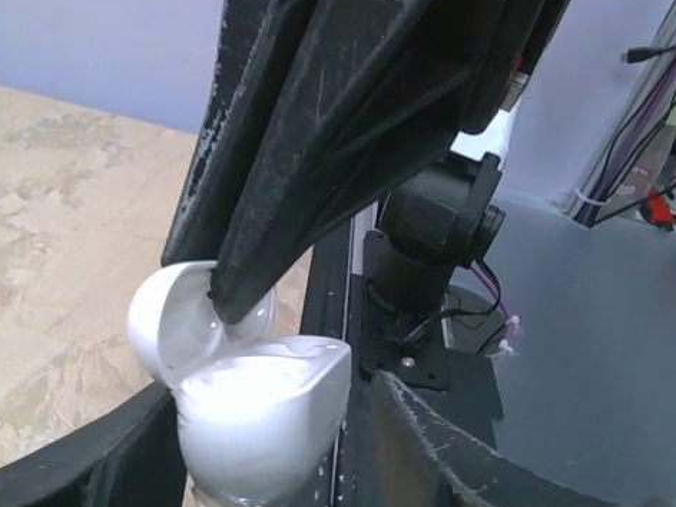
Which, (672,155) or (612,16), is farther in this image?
(672,155)

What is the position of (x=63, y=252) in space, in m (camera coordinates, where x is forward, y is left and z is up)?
(0.450, 0.226, 0.001)

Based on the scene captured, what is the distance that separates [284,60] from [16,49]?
708mm

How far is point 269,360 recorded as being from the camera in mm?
109

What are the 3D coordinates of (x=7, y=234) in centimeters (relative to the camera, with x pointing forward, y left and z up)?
(45.0, 27.4, 1.6)

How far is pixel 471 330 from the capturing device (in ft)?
1.612

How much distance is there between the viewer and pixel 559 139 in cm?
70.5

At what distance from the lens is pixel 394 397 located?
0.117 m

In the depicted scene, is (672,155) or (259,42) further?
(672,155)

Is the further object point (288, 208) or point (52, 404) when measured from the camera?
point (52, 404)

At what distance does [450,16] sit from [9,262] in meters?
0.417

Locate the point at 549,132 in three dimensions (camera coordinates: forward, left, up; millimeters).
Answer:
(701, -257, 146)

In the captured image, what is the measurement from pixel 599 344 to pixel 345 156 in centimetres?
48.4

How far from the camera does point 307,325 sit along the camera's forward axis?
0.459 metres

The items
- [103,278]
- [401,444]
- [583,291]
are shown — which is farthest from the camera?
[583,291]

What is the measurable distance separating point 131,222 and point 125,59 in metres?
0.269

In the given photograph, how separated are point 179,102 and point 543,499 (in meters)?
0.700

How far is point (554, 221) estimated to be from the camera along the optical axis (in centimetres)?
71.6

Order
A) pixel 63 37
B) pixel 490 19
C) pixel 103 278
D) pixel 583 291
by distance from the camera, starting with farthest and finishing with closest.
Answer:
pixel 63 37, pixel 583 291, pixel 103 278, pixel 490 19

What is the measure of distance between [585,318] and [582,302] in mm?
26

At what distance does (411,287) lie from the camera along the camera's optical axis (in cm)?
45.2

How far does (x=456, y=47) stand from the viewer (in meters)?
0.127

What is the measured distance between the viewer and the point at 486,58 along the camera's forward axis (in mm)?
132
